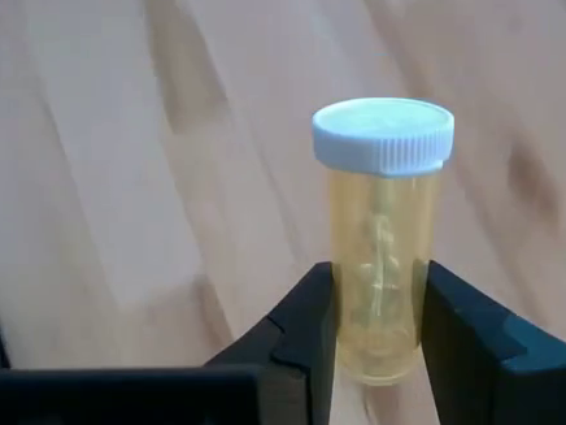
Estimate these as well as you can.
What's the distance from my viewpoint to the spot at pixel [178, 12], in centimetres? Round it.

About 21 cm.

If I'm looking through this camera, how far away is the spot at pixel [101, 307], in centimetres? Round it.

About 20 cm.

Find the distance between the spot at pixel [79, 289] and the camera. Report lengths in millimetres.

About 200 mm.

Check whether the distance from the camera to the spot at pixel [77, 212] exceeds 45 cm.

No.

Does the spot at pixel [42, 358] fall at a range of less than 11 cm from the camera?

No.

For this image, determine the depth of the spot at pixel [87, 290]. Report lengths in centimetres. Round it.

About 20 cm.

